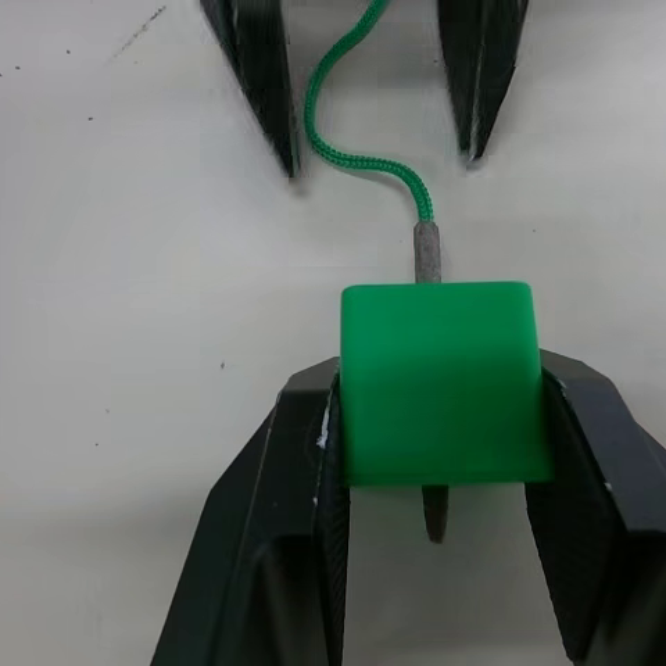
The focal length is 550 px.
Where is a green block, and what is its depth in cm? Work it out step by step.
Pixel: (440, 361)
Opposite edges: (340, 387), (540, 381)
Size in the image = √((540 − 340)² + (387 − 381)²) = 200 px
True size ≈ 2.8 cm
Distance = focal length × true size ÷ size in the image = 550 × 2.8 ÷ 200 = 7.7 cm
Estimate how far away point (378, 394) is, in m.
0.07
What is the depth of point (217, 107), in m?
0.12
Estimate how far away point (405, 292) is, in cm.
8.0
